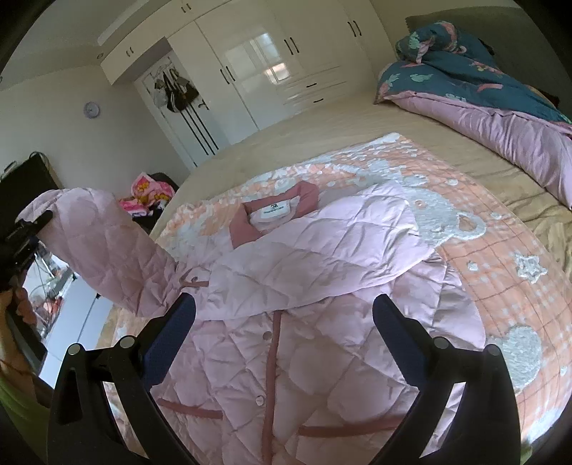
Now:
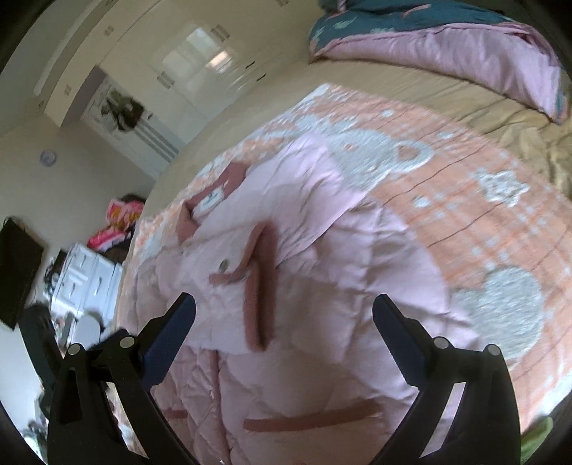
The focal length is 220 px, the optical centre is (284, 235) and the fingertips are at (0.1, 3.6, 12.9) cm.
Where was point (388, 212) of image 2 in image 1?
[452, 269]
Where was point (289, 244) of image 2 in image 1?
[372, 276]
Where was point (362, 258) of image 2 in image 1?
[433, 301]
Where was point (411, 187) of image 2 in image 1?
[467, 253]
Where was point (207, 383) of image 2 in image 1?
[258, 388]
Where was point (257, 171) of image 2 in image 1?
[341, 202]
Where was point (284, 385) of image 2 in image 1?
[352, 395]
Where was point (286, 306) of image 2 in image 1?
[361, 329]
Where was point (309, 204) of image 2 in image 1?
[395, 247]
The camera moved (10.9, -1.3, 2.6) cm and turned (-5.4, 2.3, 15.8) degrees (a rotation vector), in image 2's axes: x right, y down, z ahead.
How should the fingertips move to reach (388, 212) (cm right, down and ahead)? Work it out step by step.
In image 1: (452, 269)
Lens distortion: too large to triangulate
Estimated depth ≈ 21.4 cm
Right of the camera ≈ 11.0 cm
Down from the camera ≈ -2.4 cm
Offset = (right, down, depth) − fingertips = (11.0, -2.4, 21.4) − (0.1, 3.6, 12.9) = (10.9, -6.0, 8.5) cm
Would closing now pinch that exact spot? no
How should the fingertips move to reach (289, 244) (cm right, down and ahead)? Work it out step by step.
In image 1: (372, 276)
Lens distortion: too large to triangulate
Estimated depth ≈ 25.5 cm
Right of the camera = (x − centre x) × depth ÷ focal length = (289 − 284) × 25.5 ÷ 220 = 0.6 cm
Down from the camera = (y − centre y) × depth ÷ focal length = (244 − 235) × 25.5 ÷ 220 = 1.0 cm
Offset = (right, down, depth) − fingertips = (0.6, 1.0, 25.5) − (0.1, 3.6, 12.9) = (0.5, -2.6, 12.6) cm
Would closing now pinch that exact spot? no
